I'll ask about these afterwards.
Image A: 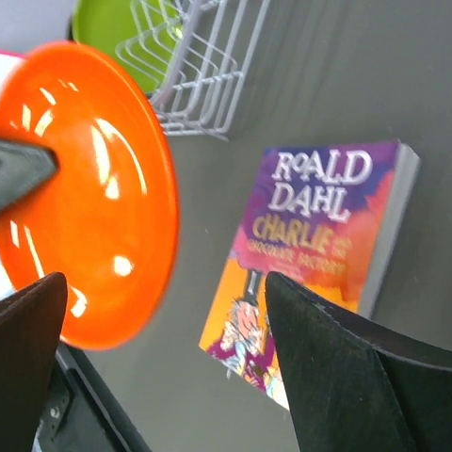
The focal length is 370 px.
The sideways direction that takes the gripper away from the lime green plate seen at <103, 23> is right.
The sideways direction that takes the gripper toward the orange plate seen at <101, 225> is left.
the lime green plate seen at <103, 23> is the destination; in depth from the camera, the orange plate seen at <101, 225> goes farther
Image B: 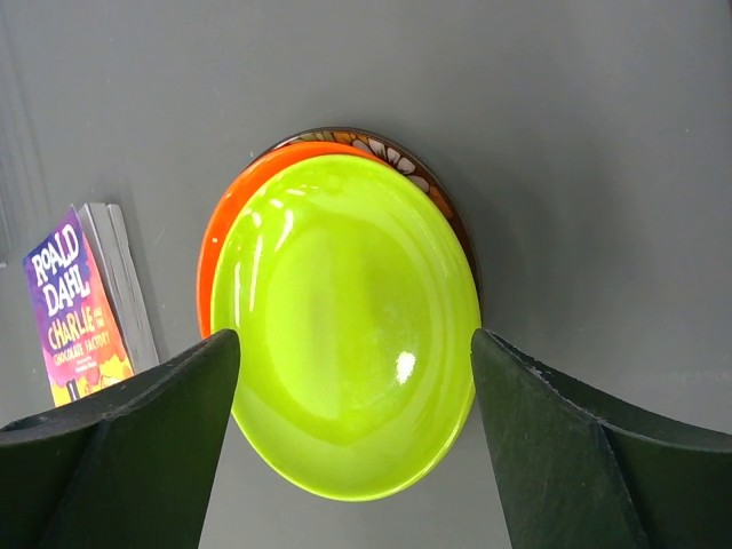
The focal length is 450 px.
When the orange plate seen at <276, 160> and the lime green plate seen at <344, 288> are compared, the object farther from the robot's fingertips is the orange plate.
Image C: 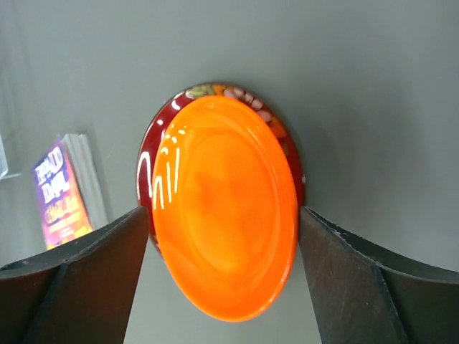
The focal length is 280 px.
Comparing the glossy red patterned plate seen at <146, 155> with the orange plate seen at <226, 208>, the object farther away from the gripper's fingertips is the glossy red patterned plate.
